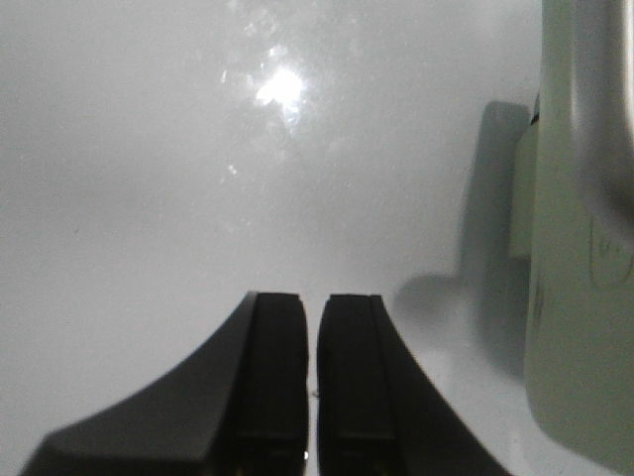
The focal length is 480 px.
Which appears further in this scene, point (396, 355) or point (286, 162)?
point (286, 162)

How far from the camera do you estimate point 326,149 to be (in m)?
0.333

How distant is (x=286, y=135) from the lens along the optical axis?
1.090 ft

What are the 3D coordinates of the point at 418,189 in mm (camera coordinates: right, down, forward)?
(69, -18, 334)

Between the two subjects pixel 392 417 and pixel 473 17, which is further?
pixel 473 17

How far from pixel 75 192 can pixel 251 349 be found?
260mm

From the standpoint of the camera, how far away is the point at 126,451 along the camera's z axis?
61 millimetres

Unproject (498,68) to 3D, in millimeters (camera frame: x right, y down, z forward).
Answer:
(134, -109, 363)

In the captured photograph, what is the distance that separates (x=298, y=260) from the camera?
31.4 cm

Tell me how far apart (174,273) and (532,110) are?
0.907 ft

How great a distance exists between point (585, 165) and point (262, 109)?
9.21 inches

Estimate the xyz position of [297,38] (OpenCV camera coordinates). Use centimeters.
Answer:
(-1.4, -12.8, 35.0)

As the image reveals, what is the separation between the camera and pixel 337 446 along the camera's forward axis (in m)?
0.070

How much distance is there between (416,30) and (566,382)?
263 mm

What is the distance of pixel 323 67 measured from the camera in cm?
34.7

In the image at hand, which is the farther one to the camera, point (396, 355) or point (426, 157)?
point (426, 157)

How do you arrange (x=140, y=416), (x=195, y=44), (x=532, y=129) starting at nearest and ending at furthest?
1. (x=140, y=416)
2. (x=532, y=129)
3. (x=195, y=44)

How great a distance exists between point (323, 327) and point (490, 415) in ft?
0.834

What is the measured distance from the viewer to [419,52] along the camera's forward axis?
35.9cm

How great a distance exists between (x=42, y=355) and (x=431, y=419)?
0.279 meters

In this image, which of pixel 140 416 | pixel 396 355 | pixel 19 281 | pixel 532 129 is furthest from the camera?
pixel 532 129

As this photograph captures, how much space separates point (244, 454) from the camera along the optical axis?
0.239 feet

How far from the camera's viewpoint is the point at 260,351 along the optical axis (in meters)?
0.090
